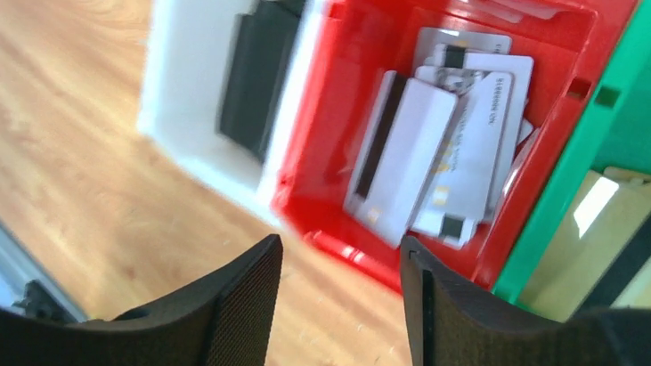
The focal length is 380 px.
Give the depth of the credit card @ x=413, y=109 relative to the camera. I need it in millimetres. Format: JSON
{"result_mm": 231}
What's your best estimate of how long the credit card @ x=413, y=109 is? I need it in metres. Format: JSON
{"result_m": 0.10}
